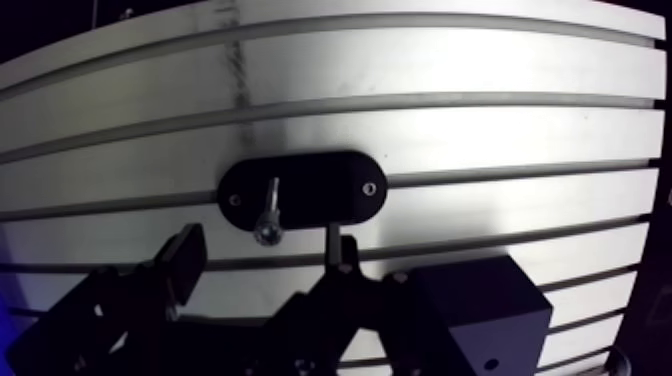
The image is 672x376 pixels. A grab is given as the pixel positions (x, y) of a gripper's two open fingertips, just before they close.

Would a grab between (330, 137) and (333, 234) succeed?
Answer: Yes

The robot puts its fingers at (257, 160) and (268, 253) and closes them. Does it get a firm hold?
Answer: Yes

